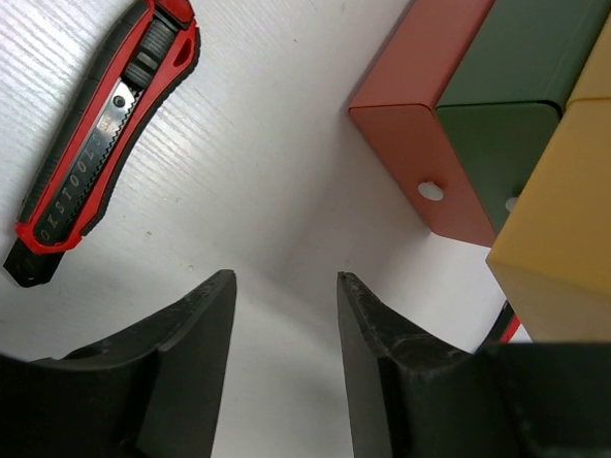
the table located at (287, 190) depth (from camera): 286 mm
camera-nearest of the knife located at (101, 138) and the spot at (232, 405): The knife located at (101, 138)
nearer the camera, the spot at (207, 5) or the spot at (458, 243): The spot at (207, 5)
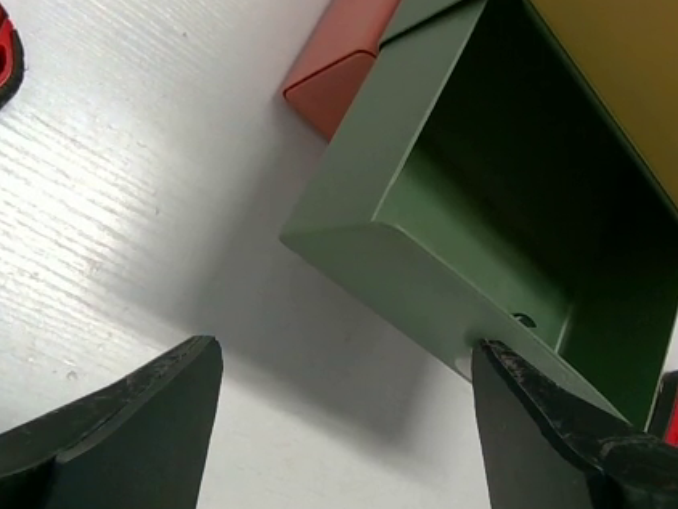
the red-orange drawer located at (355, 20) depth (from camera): 291 mm
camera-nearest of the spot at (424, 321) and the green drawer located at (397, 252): The green drawer located at (397, 252)
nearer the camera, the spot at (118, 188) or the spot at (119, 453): The spot at (119, 453)
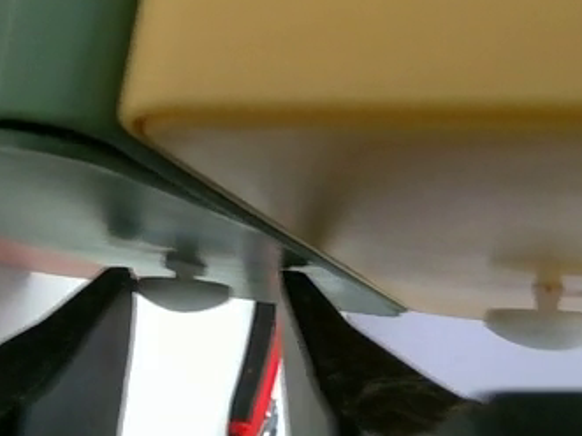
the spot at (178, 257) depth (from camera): 146 mm
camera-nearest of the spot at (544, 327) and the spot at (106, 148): The spot at (106, 148)
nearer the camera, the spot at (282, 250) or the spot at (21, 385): The spot at (21, 385)
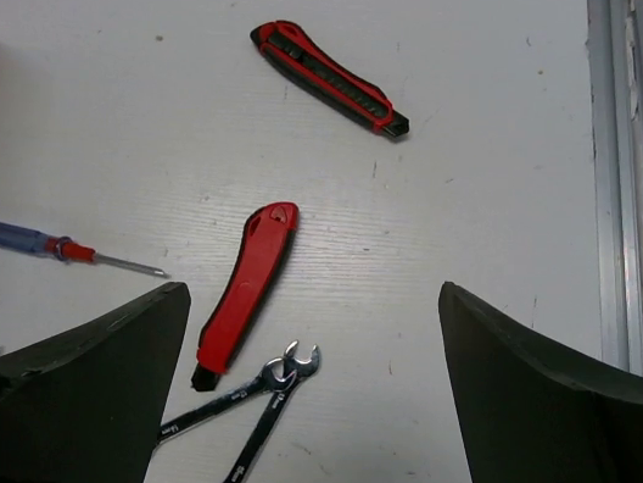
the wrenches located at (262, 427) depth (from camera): 361 mm
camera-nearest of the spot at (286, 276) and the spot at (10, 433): The spot at (10, 433)
